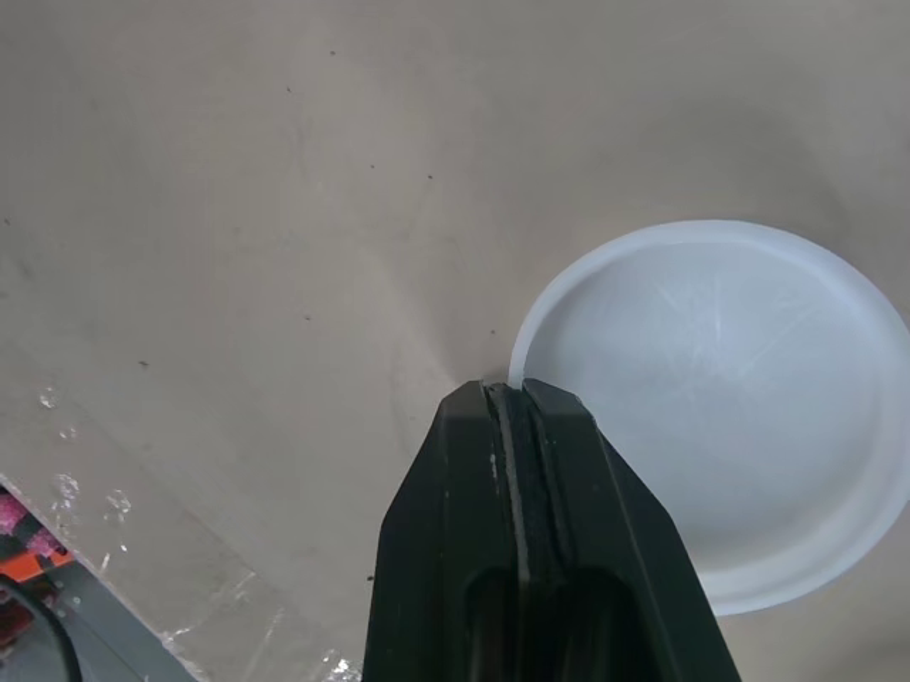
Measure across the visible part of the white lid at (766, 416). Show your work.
Actual size: about 6.3 cm
Edges: (611, 242), (876, 540)
Size in pixels = sqrt((876 - 611)^2 + (540 - 242)^2) = 399 px
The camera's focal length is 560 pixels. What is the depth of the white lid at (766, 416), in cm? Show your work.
Depth = focal length * actual size / size in pixels = 560 * 6.3 / 399 = 8.8 cm
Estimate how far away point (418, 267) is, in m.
0.10
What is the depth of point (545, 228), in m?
0.10
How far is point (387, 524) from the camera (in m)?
0.06
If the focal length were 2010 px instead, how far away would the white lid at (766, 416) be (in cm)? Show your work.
Depth = focal length * actual size / size in pixels = 2010 * 6.3 / 399 = 31.7 cm
